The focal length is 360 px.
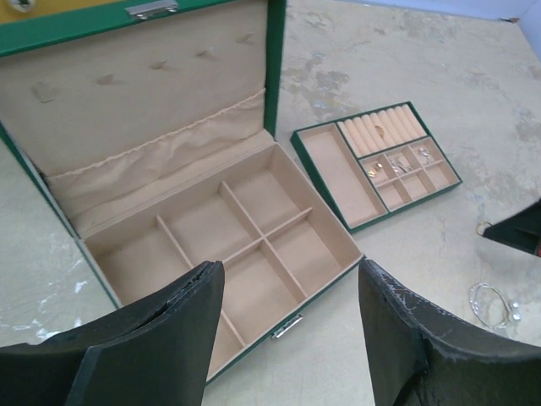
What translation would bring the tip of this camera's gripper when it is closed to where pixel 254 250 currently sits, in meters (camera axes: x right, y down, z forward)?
(-0.025, 0.028, 0.271)

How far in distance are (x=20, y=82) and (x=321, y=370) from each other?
0.360 meters

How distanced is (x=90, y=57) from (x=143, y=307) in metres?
0.221

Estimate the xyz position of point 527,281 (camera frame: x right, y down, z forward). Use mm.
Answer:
(377, 115, 491)

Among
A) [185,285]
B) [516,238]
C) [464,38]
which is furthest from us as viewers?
[464,38]

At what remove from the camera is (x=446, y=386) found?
0.176 feet

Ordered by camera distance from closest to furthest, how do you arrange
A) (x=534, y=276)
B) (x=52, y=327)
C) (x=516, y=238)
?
(x=52, y=327)
(x=516, y=238)
(x=534, y=276)

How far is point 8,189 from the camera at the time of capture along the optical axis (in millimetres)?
400

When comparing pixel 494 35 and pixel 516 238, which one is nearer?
pixel 516 238

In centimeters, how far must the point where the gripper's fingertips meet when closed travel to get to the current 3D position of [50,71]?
21.0

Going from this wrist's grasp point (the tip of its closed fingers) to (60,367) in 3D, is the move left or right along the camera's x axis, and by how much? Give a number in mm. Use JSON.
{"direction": "left", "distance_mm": 37}

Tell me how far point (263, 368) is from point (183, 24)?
32.5 centimetres

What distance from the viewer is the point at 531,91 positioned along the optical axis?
0.687 meters

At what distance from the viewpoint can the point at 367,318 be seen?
0.405 feet

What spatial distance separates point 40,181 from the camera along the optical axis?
10.81 inches

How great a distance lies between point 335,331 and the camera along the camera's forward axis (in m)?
0.406

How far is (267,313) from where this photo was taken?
15.52 inches

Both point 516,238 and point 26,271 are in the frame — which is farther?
point 516,238

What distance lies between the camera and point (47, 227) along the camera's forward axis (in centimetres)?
39.2

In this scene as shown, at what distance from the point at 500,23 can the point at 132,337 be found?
985mm

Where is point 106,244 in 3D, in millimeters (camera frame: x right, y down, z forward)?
(-156, 40, 366)

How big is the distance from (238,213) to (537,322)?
43.8cm

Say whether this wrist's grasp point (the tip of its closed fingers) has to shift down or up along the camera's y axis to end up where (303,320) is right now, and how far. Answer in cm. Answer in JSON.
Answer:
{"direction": "down", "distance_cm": 10.6}

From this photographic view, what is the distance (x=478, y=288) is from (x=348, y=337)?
0.685 feet

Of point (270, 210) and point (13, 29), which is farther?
point (270, 210)

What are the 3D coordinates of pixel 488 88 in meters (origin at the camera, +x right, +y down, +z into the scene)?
(0.419, -0.221, 0.657)

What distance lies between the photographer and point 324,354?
0.393 m
